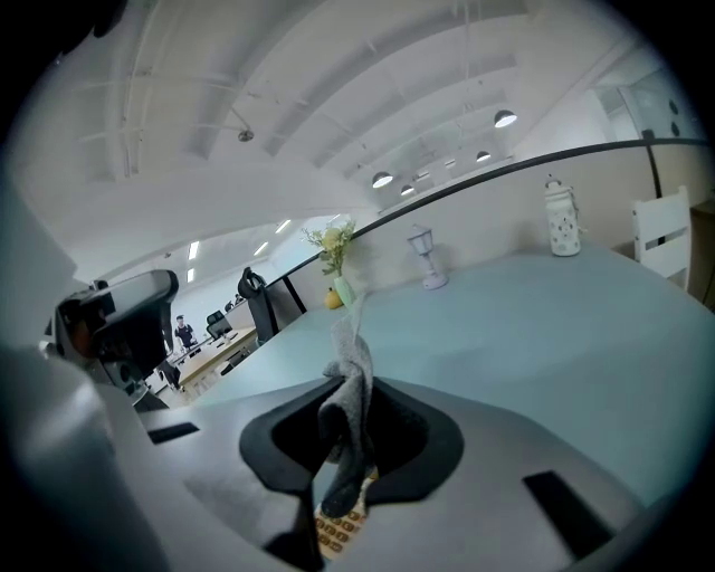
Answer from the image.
Determine the distance from point 303,312 to the grey cloth at 355,368. In cm, please. Number only.
Answer: 96.9
Determine the distance from point 255,206 to point 394,360. In cm, please. Number only.
Answer: 340.5
Determine the distance from point 348,226 to point 375,181. In cm, please. Number only.
Answer: 339.6
Determine the distance from point 472,231 to point 213,278. In cm, please. Number only.
Answer: 614.1
How much farther than point 348,226 is point 303,312 from the camera, in cm? Number only.
Answer: 43.9
What's the depth of the grey cloth at 355,368 in this frame, in cm? Number only.
Answer: 9.3
